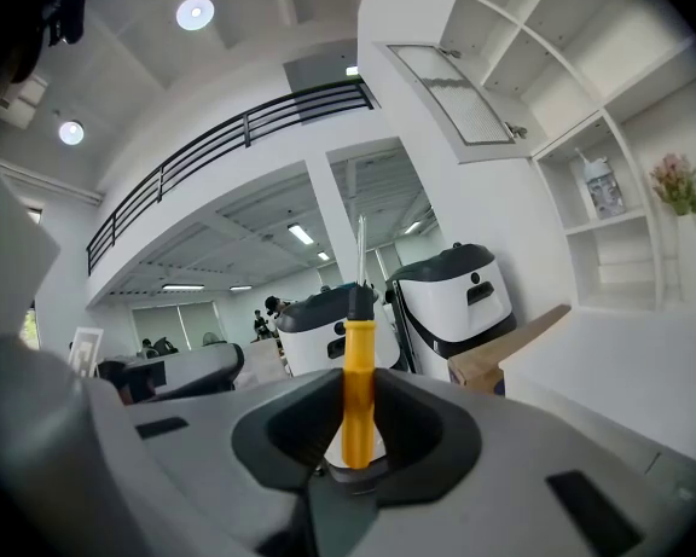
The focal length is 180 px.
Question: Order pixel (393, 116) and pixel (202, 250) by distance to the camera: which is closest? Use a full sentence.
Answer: The nearer to the camera, of pixel (393, 116) and pixel (202, 250), is pixel (393, 116).

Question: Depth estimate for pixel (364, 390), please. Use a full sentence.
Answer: The depth of pixel (364, 390) is 0.10 metres.

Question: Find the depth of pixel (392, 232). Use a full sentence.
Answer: The camera's distance to pixel (392, 232) comes out to 5.87 metres.

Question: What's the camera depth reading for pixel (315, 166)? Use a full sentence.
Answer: The camera depth at pixel (315, 166) is 1.59 metres.

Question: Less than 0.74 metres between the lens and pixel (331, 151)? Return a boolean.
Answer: false

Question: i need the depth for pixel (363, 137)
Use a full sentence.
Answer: Pixel (363, 137) sits 1.58 metres from the camera.

